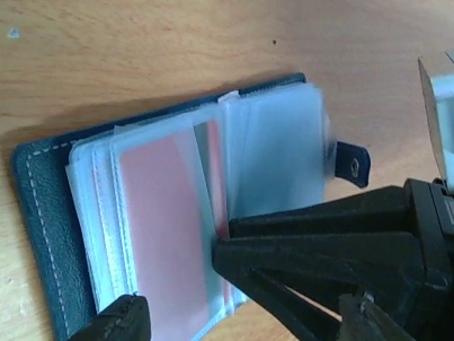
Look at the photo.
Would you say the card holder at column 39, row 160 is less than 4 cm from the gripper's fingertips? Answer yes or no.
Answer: No
